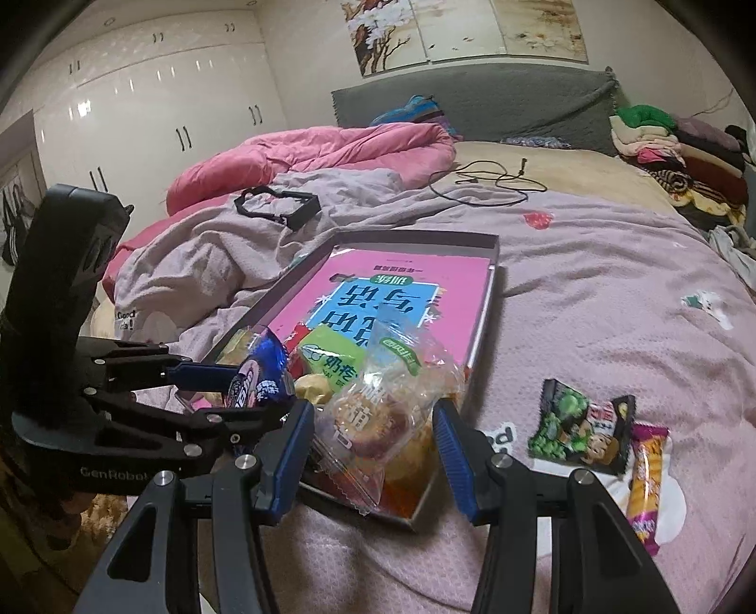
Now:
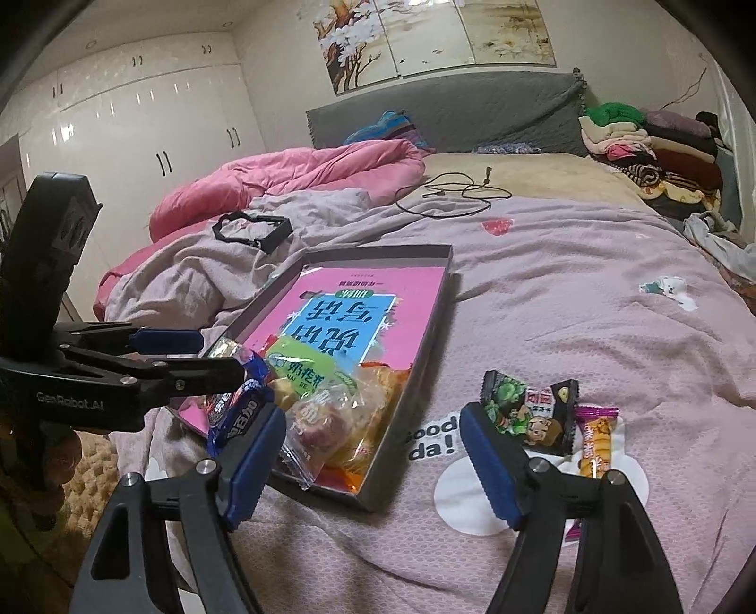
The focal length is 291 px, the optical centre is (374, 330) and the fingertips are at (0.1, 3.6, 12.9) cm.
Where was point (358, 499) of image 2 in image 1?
[406, 521]
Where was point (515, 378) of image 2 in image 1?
[575, 389]
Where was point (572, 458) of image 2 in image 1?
[624, 478]
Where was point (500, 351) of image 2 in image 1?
[554, 357]
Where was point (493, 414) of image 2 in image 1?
[554, 428]
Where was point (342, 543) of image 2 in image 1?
[383, 567]
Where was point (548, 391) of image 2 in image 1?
[610, 407]
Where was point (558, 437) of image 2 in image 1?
[615, 456]
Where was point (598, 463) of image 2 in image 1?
[650, 485]
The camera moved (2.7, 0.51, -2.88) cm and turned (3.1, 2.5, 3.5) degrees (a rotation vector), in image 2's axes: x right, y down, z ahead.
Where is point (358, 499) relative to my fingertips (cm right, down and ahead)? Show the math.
Match in image 1: (406, 521)
Lens distortion: too large to triangulate
Depth by eye ~ 14.0 cm
Right of the camera ~ -0.9 cm
Down from the camera ~ 9.3 cm
From the fingertips = (right, down, depth) - fingertips = (-0.9, 9.3, 14.0) - (0.1, 3.6, 12.9) = (-1.0, 5.7, 1.1) cm
Is that point where the fingertips would close? no
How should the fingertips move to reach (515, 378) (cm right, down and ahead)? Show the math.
Match in image 1: (575, 389)
Lens distortion: too large to triangulate
Depth by eye ~ 19.9 cm
Right of the camera ~ 10.6 cm
Down from the camera ~ 3.6 cm
From the fingertips = (right, down, depth) - fingertips = (10.6, 3.6, 19.9) - (0.1, 3.6, 12.9) = (10.5, 0.0, 7.0) cm
Is that point where the fingertips would close? no
